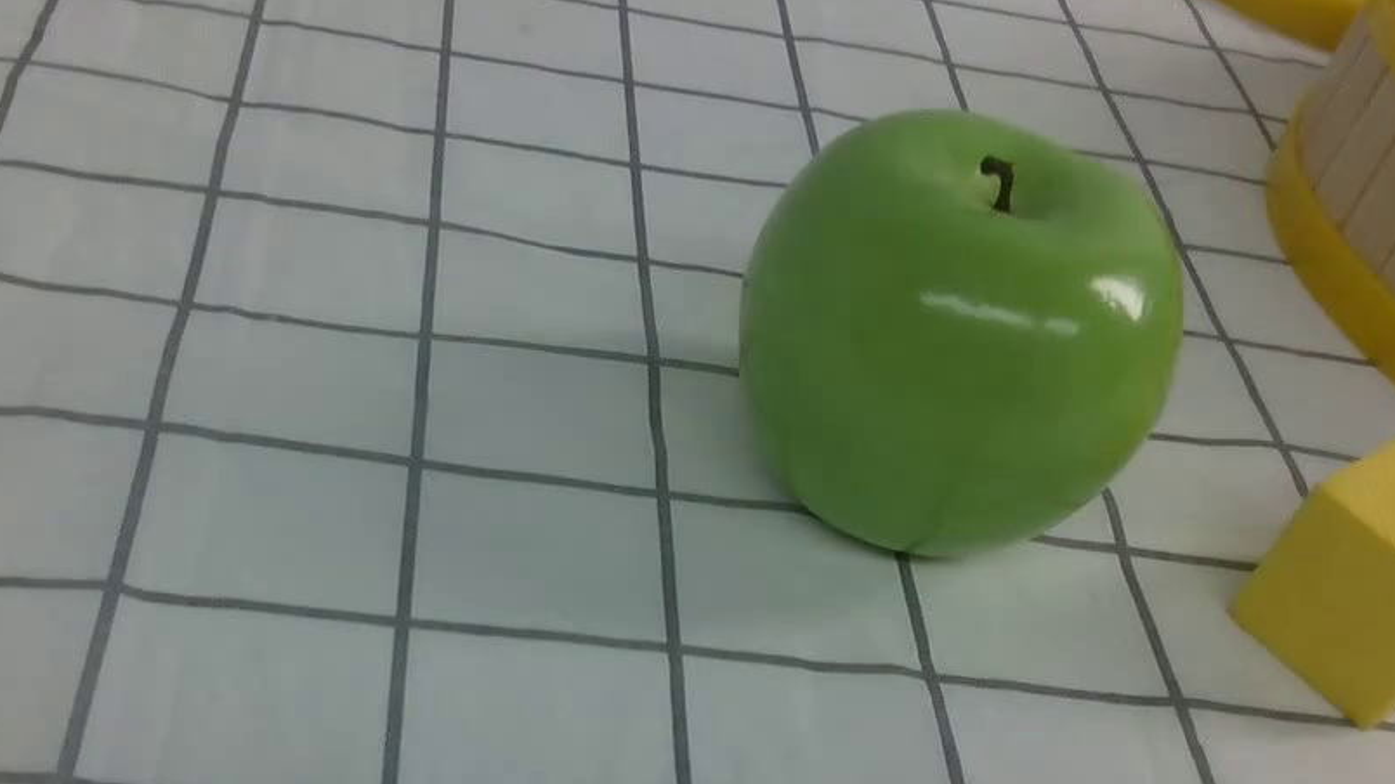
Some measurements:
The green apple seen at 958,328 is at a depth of 26 centimeters.
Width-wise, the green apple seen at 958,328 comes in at 8 centimeters.
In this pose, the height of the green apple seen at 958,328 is 7 centimeters.
